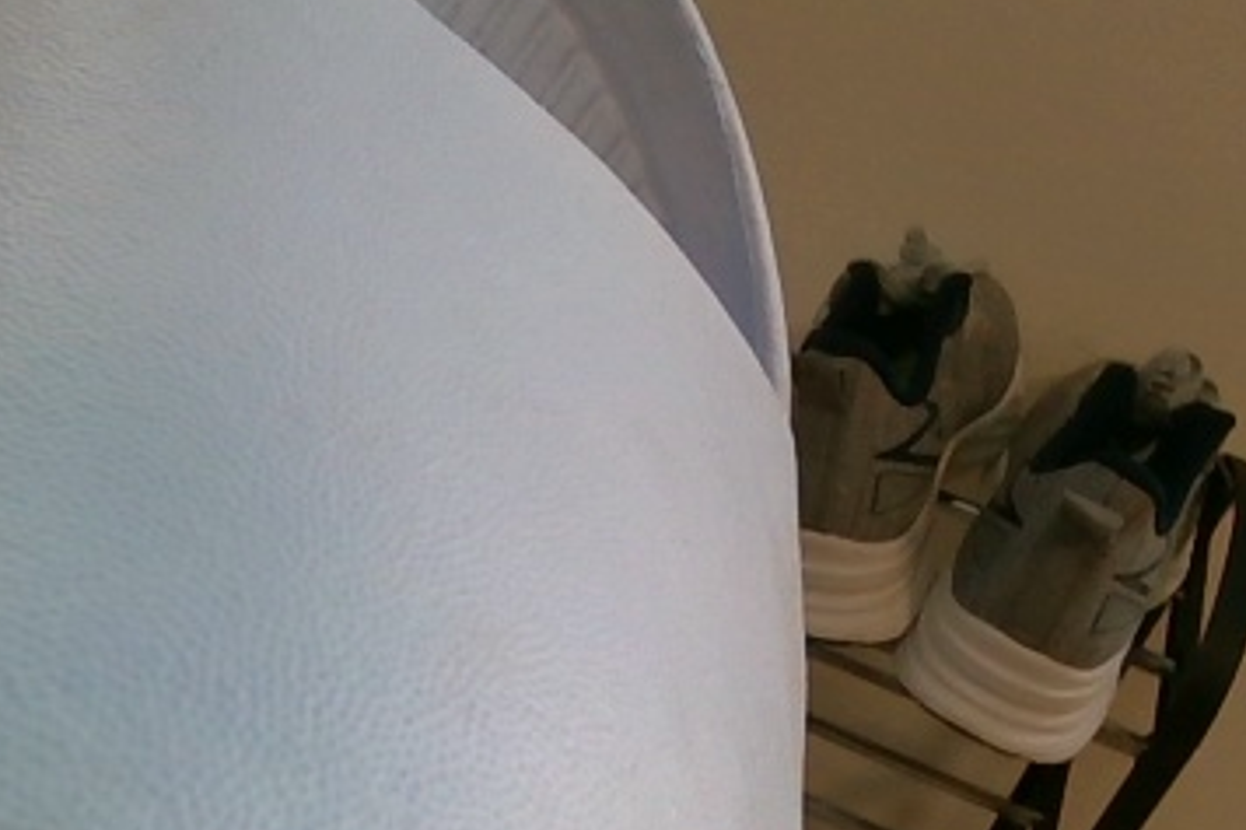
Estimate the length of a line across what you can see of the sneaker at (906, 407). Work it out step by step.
Real size ≈ 15.7 cm
Edge pixels: (906, 239), (906, 628)
Size in the image = 628 - 239 = 389 px
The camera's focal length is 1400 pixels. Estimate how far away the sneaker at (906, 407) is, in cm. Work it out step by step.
Distance from the camera = focal length × real size / size in the image = 1400 × 15.7 / 389 = 56.5 cm
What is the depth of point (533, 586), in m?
0.072
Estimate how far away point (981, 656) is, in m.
0.567
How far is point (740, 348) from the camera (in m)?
0.118
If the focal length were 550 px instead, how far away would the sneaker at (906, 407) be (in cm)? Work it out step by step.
Distance from the camera = focal length × real size / size in the image = 550 × 15.7 / 389 = 22.2 cm
